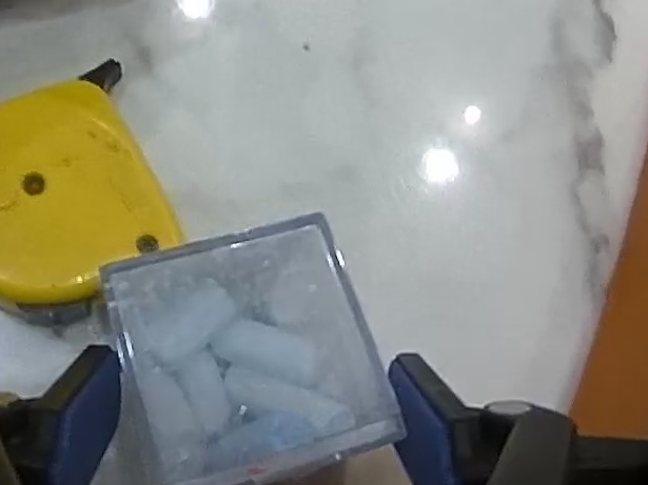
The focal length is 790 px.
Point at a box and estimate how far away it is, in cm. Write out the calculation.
Position in the image: (254, 378)
Edge pixels: (124, 392), (366, 325)
Apparent span = sqrt((366 - 124)^2 + (392 - 325)^2) = 251 px
Physical span: about 4.3 cm
Distance from the camera = focal length * physical span / apparent span = 790 * 4.3 / 251 = 13.5 cm
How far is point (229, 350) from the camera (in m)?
0.13
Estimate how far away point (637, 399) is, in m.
0.16
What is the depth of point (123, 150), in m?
0.18
